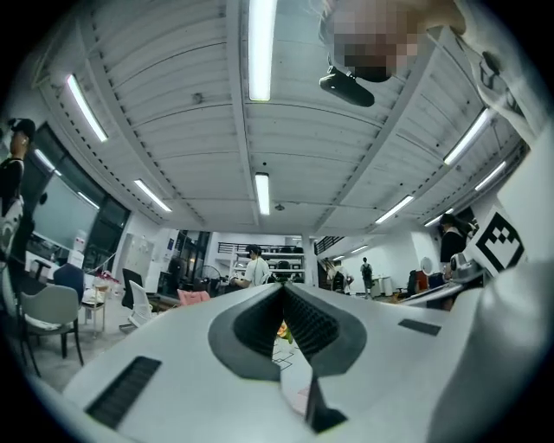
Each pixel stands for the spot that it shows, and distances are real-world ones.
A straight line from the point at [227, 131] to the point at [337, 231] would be 4.12 m long.
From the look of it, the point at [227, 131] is 1.53 m from the camera.
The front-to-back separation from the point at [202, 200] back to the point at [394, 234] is 0.92 m.
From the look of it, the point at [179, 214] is 3.36 m from the camera.
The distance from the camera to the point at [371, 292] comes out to 4.32 m.
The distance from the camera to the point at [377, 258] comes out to 4.49 m.
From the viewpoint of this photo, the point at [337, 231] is 4.23 m away.
